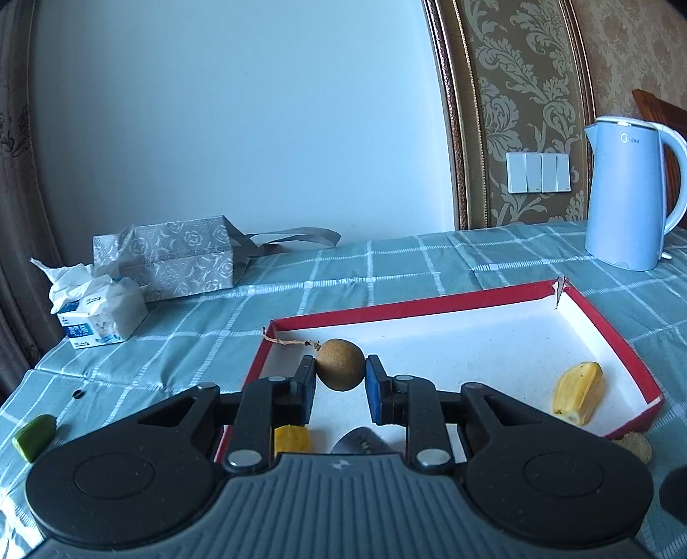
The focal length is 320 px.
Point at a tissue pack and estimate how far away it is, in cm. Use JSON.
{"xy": [99, 318], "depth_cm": 37.0}
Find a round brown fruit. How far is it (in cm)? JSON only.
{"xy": [339, 359], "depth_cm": 13.8}
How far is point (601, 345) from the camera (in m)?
0.22
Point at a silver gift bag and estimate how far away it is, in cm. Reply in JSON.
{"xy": [172, 258], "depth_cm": 48.7}
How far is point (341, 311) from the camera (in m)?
0.32
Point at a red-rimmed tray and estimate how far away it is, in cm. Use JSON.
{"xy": [411, 306], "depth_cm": 31.3}
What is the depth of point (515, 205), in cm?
62.8
